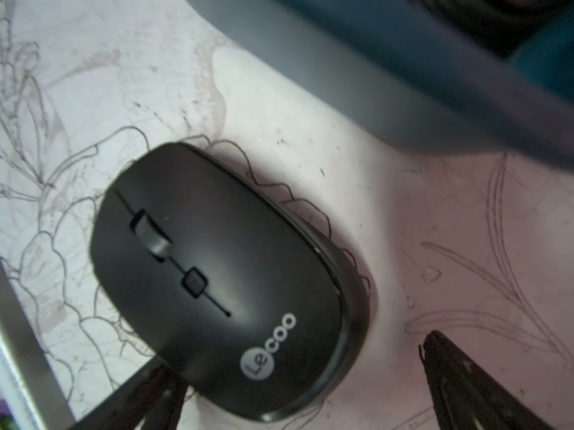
Tell me the distance between the camera and the black mouse. (Unit: cm) Round it. ~7 cm
alignment move for the black mouse, in cm? Round it. Left: 2 cm, then up: 4 cm
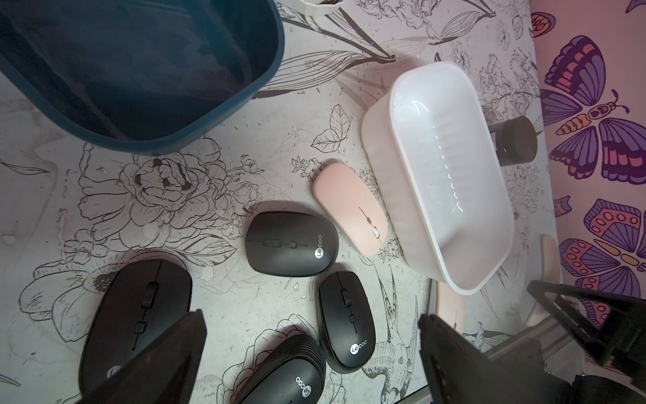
Tell me the distance between the camera and the pink mouse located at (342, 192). (Unit: cm) Round it. ~25 cm
alignment move for the white plastic tub located at (425, 132), in cm? Round it. Right: 17 cm, then up: 2 cm
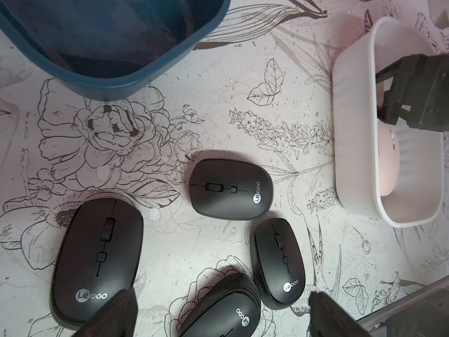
Tell me the distance between the camera and the white plastic tub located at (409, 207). (Unit: cm) Round it. ~32 cm
alignment move for the dark blue storage box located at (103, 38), in cm? Round it. Left: 11 cm, then up: 11 cm
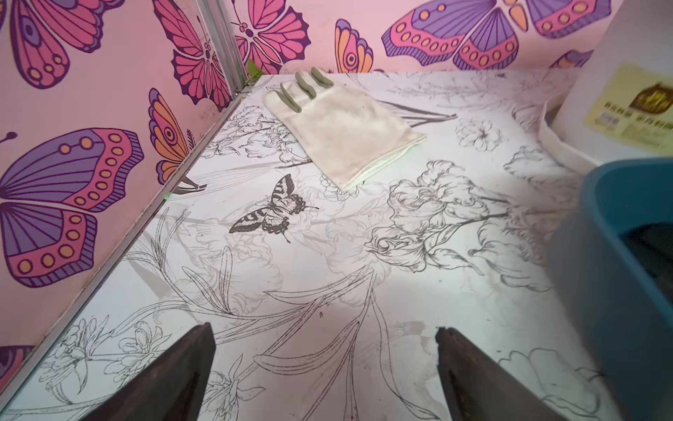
Tell me the distance between the camera and the dark blue storage box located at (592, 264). (Unit: cm) Round it. ~14 cm
